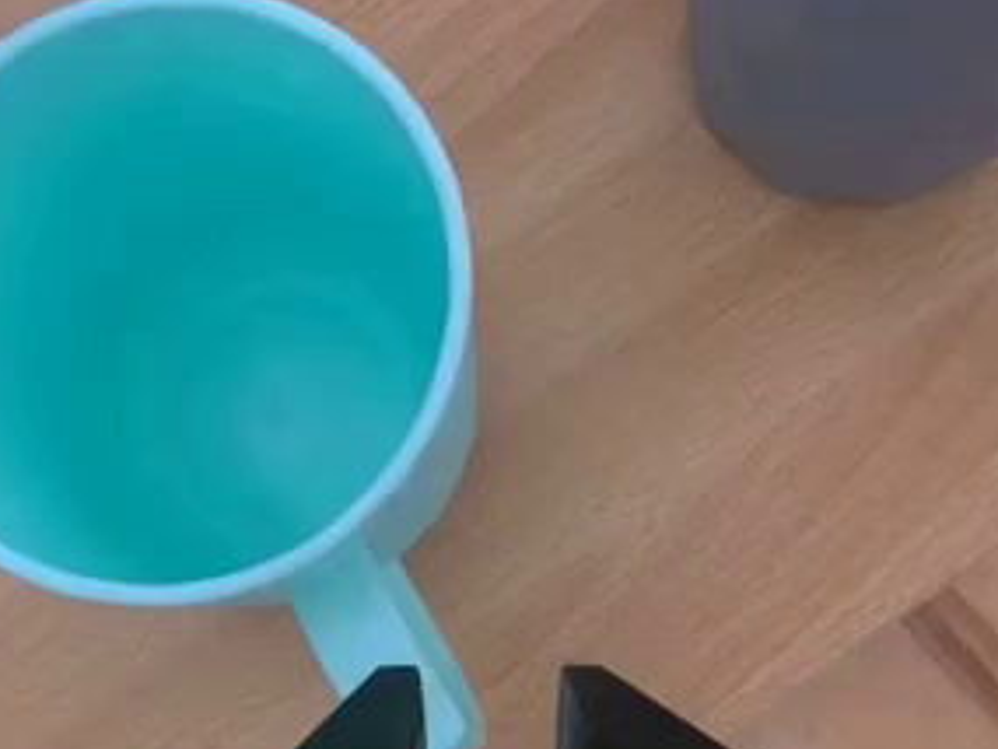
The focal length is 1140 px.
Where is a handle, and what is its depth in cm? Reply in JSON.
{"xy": [362, 614], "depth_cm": 15.5}
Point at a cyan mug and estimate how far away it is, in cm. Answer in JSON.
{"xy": [169, 355], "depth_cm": 23.1}
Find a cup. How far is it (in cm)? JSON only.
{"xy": [922, 5], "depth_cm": 14.9}
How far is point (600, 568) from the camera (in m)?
0.230
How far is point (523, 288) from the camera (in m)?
0.237
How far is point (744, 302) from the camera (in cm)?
23.2
